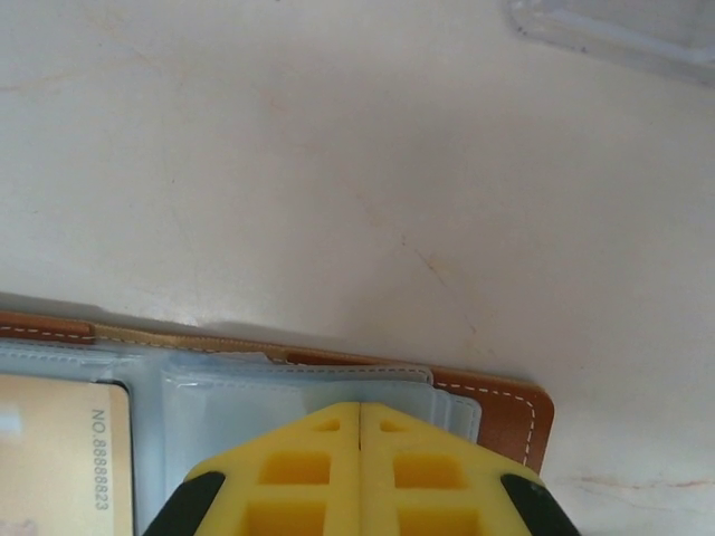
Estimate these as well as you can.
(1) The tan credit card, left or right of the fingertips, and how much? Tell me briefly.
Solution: 6.3 cm left or so.
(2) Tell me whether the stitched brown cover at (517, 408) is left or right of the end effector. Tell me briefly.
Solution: I'd say right.
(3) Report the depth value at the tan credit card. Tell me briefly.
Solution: That's 9.3 cm.
